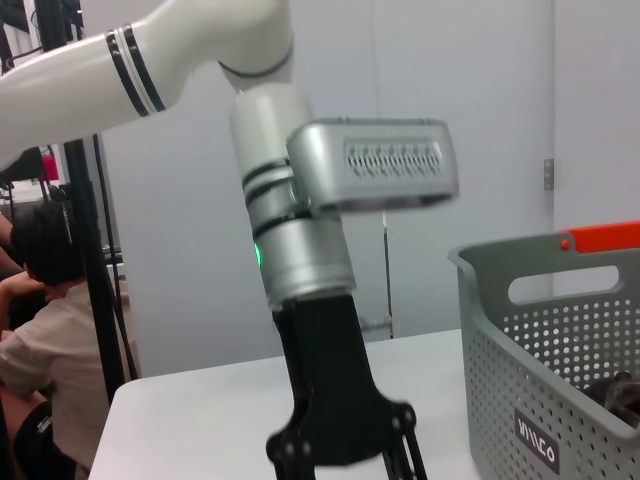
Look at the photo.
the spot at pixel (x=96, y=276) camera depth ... 108.1cm
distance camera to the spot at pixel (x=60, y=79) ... 40.2cm
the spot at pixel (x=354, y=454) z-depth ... 35.3cm
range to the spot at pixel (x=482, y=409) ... 49.6cm
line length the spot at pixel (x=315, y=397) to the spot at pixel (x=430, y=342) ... 49.9cm
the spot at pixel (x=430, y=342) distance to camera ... 83.0cm
